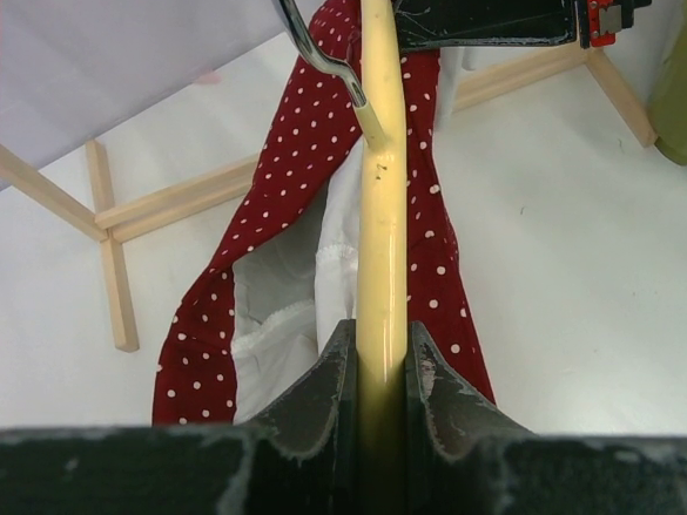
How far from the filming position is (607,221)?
50.1 centimetres

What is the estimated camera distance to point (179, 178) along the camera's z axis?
620 mm

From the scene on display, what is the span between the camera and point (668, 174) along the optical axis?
0.508 metres

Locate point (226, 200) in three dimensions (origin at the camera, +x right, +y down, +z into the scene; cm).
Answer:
(-13.2, -6.5, 59.3)

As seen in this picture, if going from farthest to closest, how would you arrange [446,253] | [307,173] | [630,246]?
[630,246] > [307,173] > [446,253]

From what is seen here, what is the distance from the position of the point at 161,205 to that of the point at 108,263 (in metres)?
0.082

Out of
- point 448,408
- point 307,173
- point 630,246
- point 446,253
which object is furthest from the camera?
point 630,246

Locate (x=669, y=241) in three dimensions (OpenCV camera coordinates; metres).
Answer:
(0.329, -0.017, 0.481)

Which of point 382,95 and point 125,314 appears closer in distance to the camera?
point 382,95

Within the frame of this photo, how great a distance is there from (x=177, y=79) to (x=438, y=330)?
0.598 m

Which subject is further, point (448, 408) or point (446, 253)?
point (446, 253)

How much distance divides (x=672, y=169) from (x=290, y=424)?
0.574 metres

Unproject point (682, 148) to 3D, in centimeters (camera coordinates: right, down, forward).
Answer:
(34.4, -11.1, 48.3)

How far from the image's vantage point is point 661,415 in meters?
0.423

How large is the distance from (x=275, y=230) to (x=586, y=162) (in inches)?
17.03

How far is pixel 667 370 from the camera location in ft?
1.431

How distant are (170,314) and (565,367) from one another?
40.2 centimetres

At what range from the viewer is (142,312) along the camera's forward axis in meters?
0.559

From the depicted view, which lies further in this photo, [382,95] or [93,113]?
[93,113]

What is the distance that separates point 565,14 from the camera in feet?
0.579

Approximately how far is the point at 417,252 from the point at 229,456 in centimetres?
16.6

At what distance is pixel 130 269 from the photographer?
583 millimetres

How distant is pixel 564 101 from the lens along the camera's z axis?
22.24 inches
